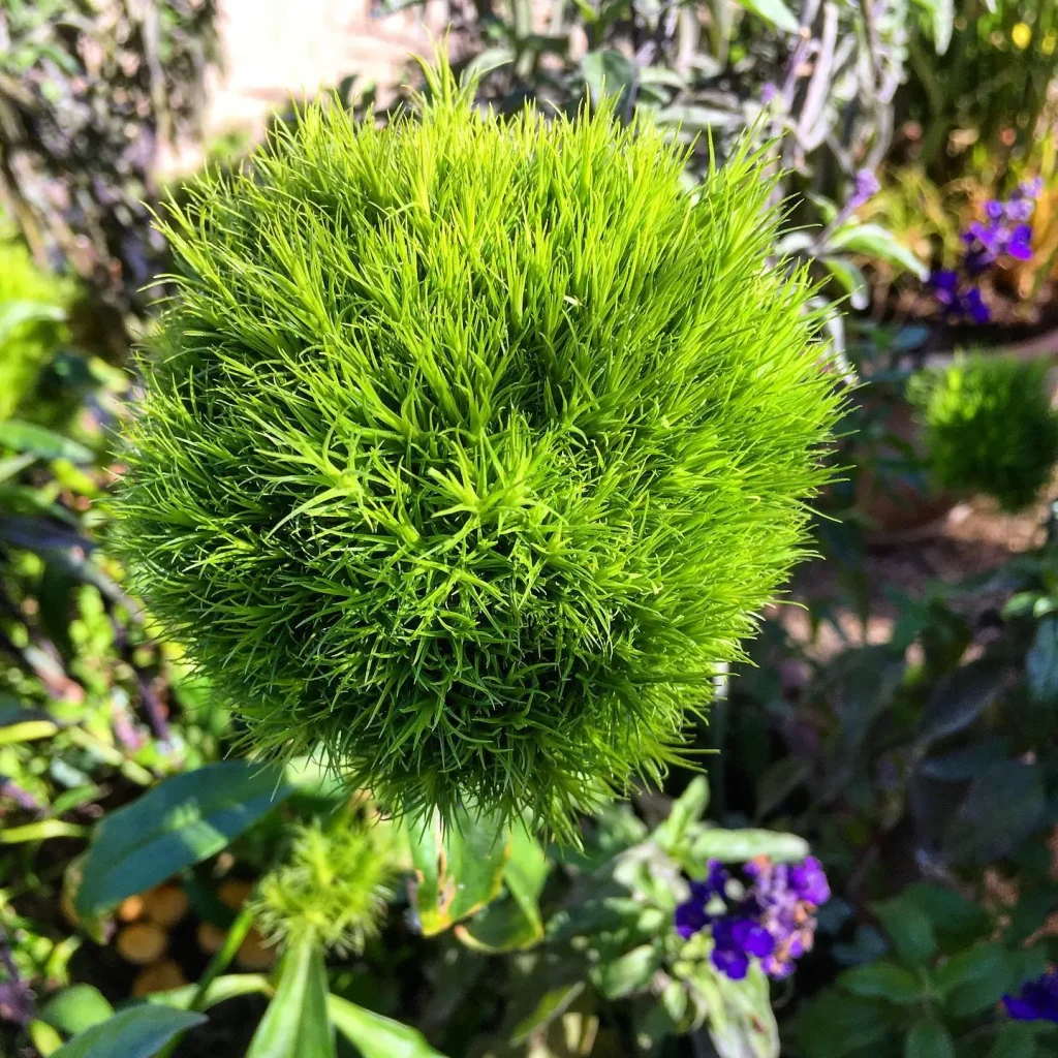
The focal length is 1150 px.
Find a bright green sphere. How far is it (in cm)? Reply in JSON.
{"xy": [476, 449], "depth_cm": 11.7}
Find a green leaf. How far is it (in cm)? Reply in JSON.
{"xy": [175, 829], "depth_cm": 17.7}
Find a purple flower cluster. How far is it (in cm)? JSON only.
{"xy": [755, 913], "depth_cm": 18.4}
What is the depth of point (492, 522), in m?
0.118
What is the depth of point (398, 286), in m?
0.119
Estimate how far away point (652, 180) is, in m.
0.122
